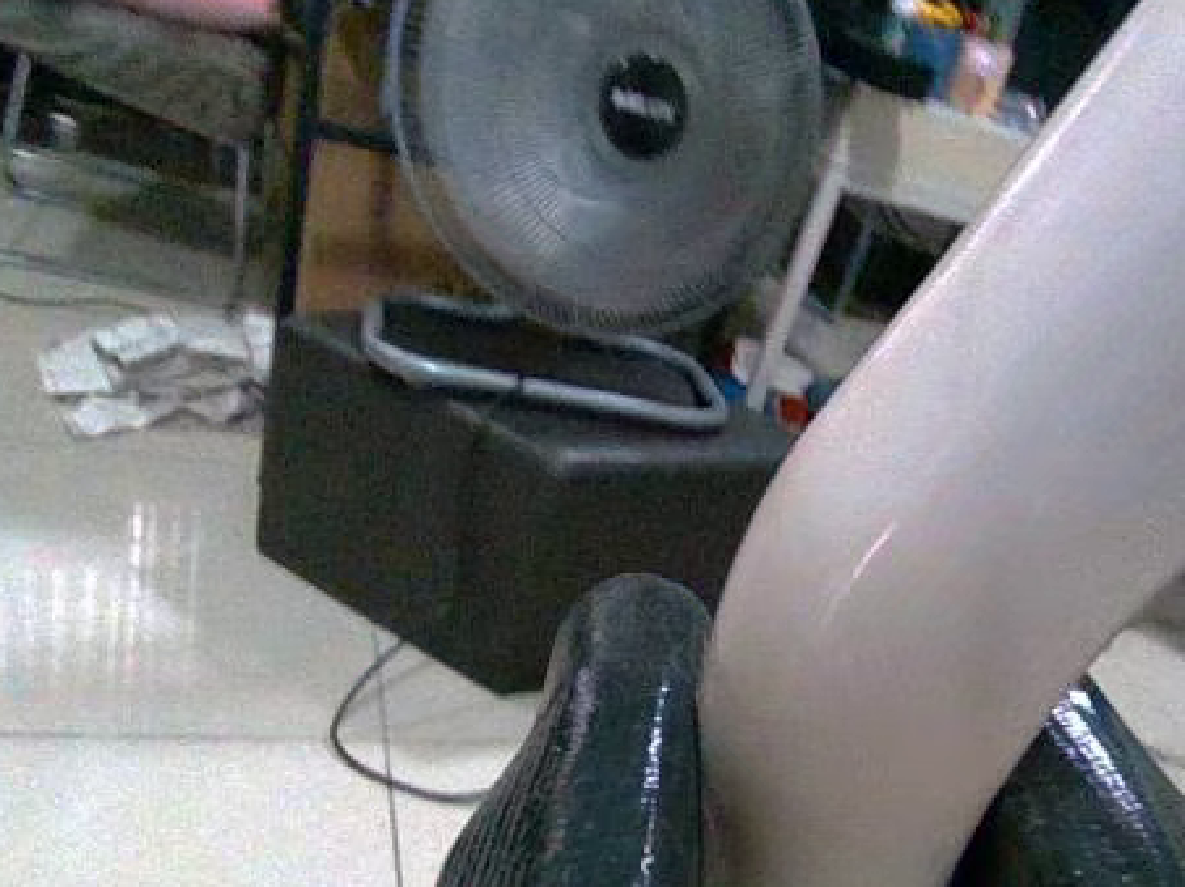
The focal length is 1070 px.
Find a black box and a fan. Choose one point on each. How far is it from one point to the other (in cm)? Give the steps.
Black box: pixel (516, 514), depth ~ 100.4 cm
Fan: pixel (602, 137), depth ~ 95.8 cm
Gap across the image ~ 34.9 cm
Depth gap = 100.4 - 95.8 = 4.6 cm
Total distance = sqrt(gap across the image**2 + depth gap**2) = sqrt(34.9**2 + 4.6**2) = 35.2 cm
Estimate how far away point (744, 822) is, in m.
0.069
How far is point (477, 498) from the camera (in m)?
1.014
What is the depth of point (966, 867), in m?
0.069
